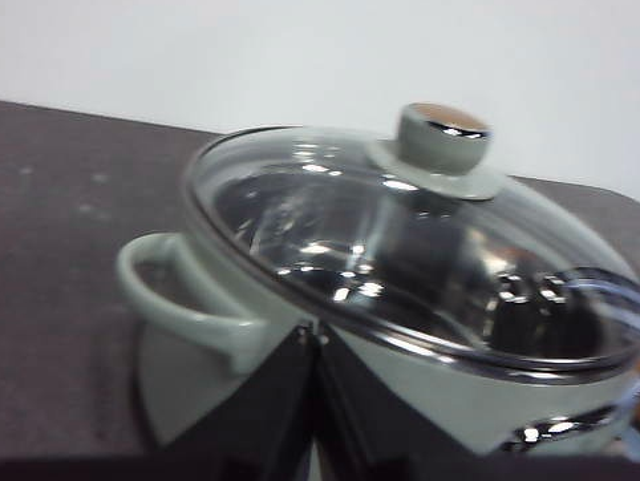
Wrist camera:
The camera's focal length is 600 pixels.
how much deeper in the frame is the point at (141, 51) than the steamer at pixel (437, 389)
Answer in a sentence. From the viewpoint, the point at (141, 51) is farther than the steamer at pixel (437, 389) by approximately 51.7 centimeters.
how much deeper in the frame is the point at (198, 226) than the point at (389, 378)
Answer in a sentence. From the viewpoint, the point at (198, 226) is farther than the point at (389, 378) by approximately 3.6 centimeters.
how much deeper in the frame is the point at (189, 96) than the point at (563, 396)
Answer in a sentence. From the viewpoint, the point at (189, 96) is farther than the point at (563, 396) by approximately 55.4 centimeters.
